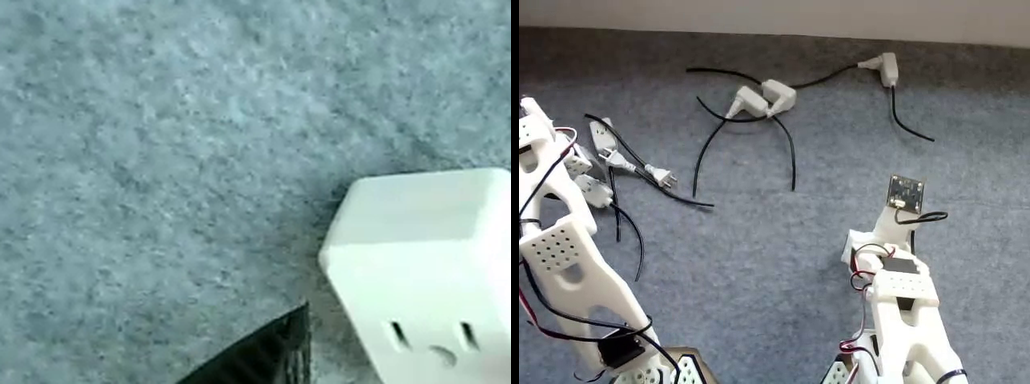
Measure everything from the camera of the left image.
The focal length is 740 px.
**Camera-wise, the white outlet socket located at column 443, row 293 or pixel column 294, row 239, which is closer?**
Pretty sure it's the white outlet socket located at column 443, row 293.

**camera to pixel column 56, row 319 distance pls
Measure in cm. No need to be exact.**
Around 15 cm.

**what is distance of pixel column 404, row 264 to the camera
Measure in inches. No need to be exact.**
4 in or so.

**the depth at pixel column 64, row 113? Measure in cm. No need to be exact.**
I'd estimate 13 cm.

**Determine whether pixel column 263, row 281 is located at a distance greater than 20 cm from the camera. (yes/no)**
no

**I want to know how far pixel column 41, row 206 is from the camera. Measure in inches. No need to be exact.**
Depth: 6 in.

